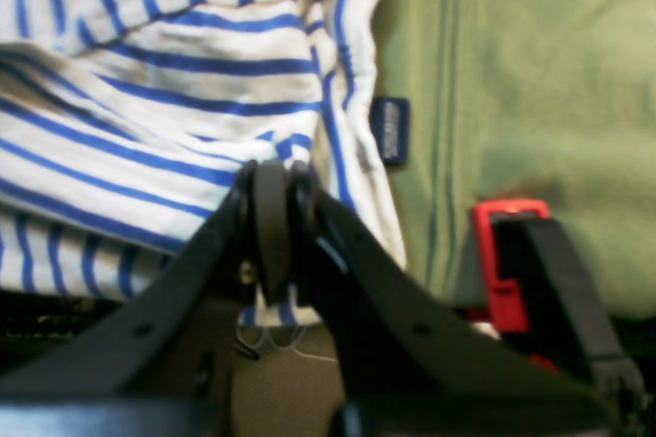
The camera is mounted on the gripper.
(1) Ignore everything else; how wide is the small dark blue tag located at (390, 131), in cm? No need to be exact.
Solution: 2
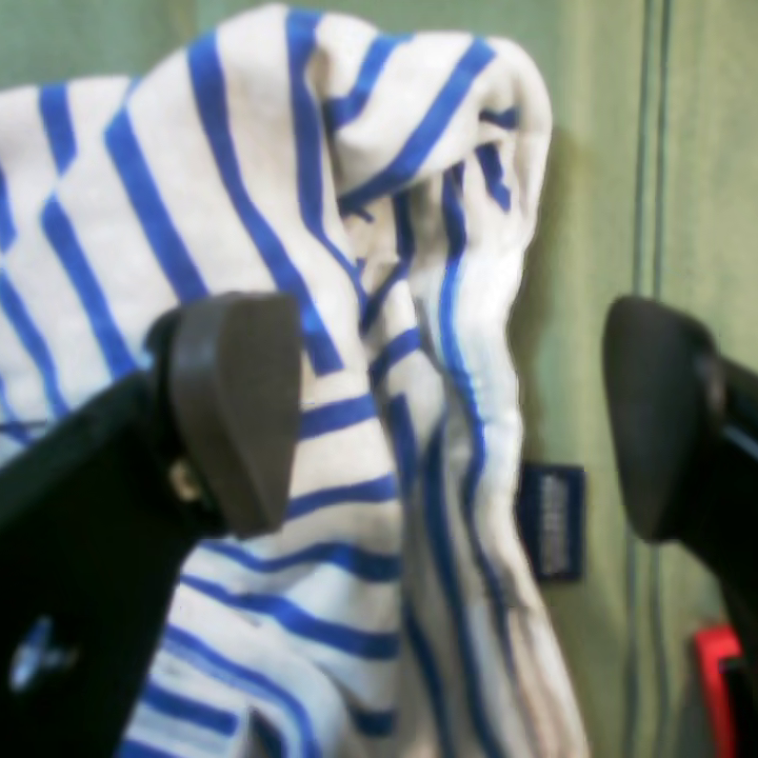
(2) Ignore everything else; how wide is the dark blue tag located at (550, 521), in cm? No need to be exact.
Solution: 2
